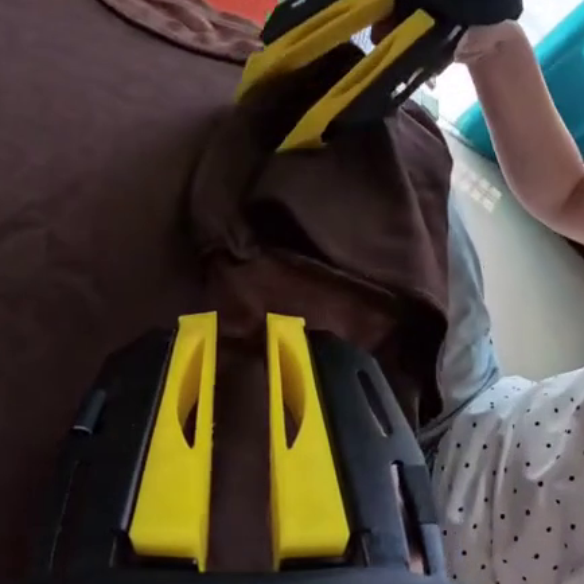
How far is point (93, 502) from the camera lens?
0.195 ft

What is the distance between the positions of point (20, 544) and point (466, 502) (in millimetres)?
499

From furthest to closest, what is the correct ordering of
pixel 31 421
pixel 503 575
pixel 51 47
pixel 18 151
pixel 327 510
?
pixel 503 575 → pixel 51 47 → pixel 18 151 → pixel 31 421 → pixel 327 510

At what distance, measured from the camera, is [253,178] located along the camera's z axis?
25.8 centimetres

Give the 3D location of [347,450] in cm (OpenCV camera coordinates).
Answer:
(1.3, 3.4, 7.7)

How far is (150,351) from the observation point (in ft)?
0.324

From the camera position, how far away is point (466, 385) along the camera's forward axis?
575 millimetres

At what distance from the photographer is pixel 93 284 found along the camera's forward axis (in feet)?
0.659

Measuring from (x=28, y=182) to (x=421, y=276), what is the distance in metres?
0.271

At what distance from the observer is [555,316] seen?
1970 mm

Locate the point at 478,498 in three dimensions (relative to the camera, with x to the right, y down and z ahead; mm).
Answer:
(250, 262, 420)

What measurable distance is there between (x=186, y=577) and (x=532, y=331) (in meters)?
2.209

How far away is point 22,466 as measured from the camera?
0.497 feet

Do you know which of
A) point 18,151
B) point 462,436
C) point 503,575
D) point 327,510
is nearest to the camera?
point 327,510

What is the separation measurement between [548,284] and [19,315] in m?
2.569

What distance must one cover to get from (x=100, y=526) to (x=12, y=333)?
0.551 ft

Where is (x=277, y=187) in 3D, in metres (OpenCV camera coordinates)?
(-0.008, -0.066, 0.237)

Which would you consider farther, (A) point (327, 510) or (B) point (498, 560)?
(B) point (498, 560)

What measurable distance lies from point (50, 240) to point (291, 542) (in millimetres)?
215

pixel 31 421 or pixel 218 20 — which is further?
pixel 218 20

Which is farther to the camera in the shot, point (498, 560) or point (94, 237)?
point (498, 560)

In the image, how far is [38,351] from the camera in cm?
17.5

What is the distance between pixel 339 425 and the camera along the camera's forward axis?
83 millimetres
